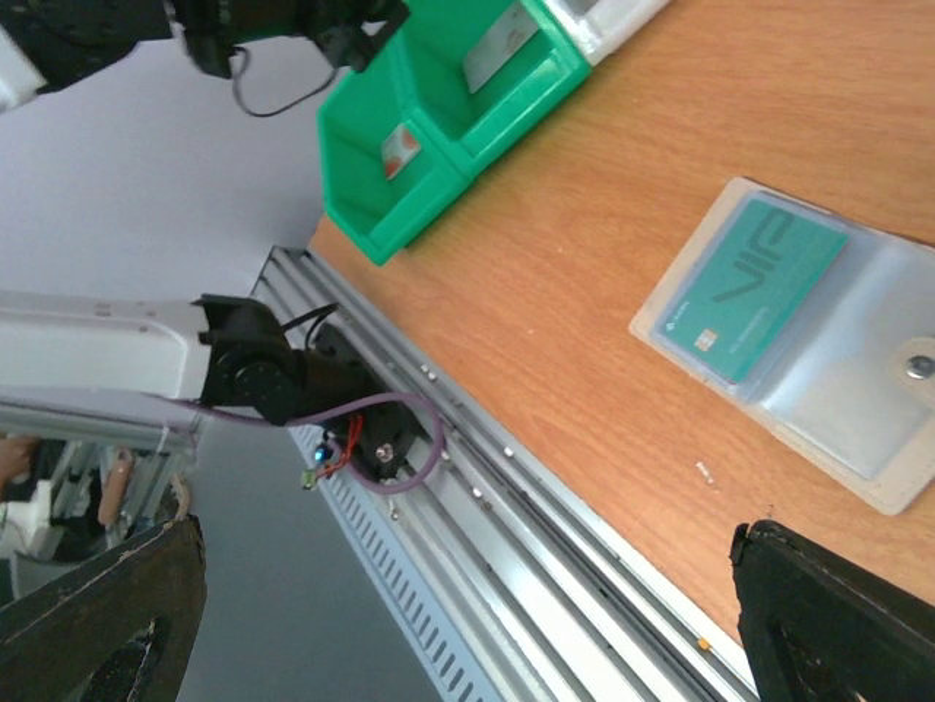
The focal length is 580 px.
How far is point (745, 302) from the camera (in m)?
0.29
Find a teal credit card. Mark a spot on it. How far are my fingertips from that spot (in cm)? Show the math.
Where the fingertips would meet: at (467, 550), depth ≈ 9.5 cm
Teal credit card: at (775, 252), depth ≈ 28.5 cm
Forward = object depth - fingertip depth = 28.5 - 9.5 = 19.0 cm
Right of the fingertips ≈ 15.5 cm
Down from the fingertips ≈ -8.1 cm
Total distance = √(forward² + right² + down²) = √(19.0² + 15.5² + (-8.1)²) = 25.8 cm
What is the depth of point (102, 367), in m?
0.38
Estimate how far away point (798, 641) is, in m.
0.08
